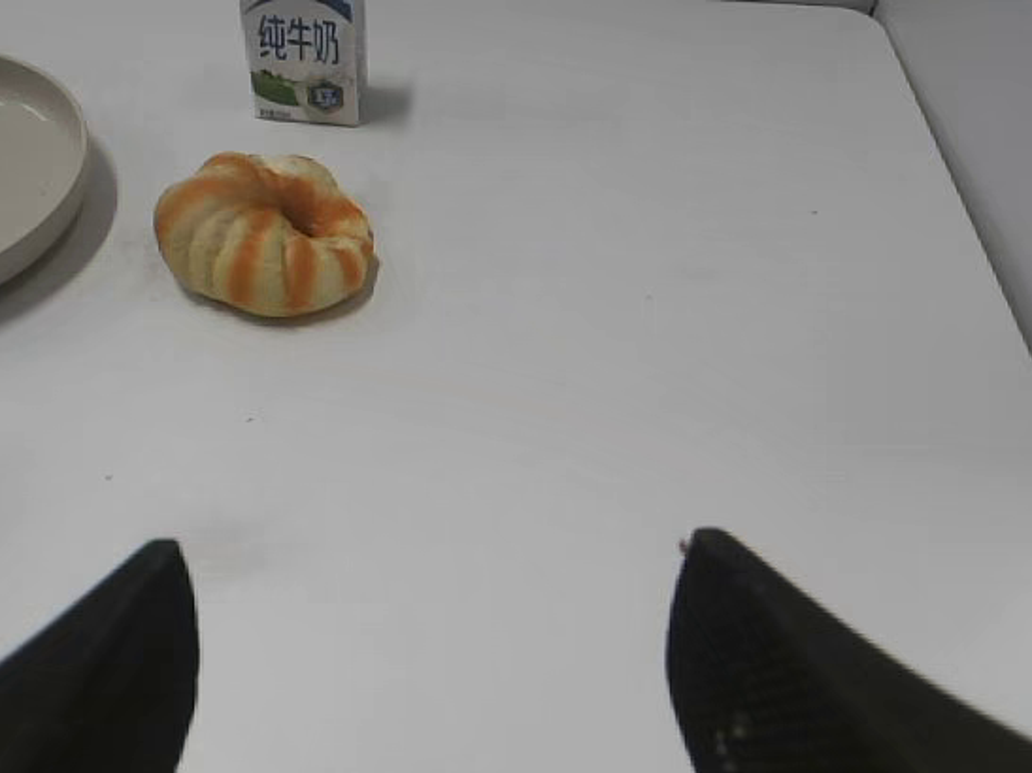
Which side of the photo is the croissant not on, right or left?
right

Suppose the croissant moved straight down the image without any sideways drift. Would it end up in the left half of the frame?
yes

